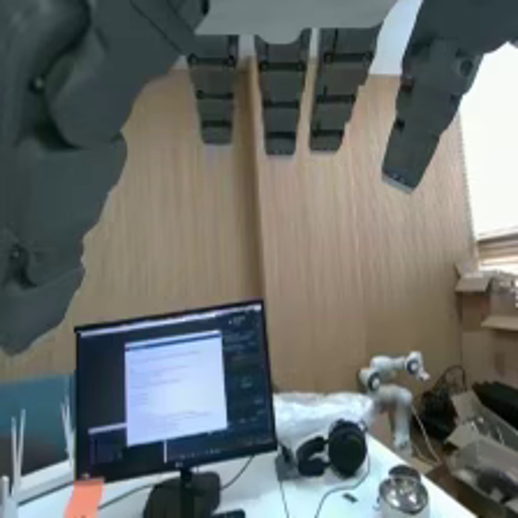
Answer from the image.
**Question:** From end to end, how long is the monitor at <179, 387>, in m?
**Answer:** 0.532

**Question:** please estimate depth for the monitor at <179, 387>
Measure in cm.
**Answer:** 89.2

